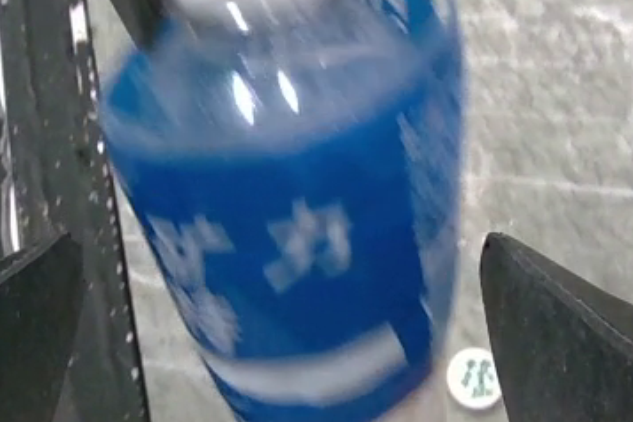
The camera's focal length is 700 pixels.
**Question:** Which side of the white cap at x=474, y=382 do I put my fingers on to slide it farther from the gripper, right or left, in the camera view? Return JSON.
**Answer:** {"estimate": "left"}

**Question:** Would the NumPy slice img[:, img.shape[1] // 2:] include the white cap at x=474, y=382? Return JSON.
**Answer:** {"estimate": "yes"}

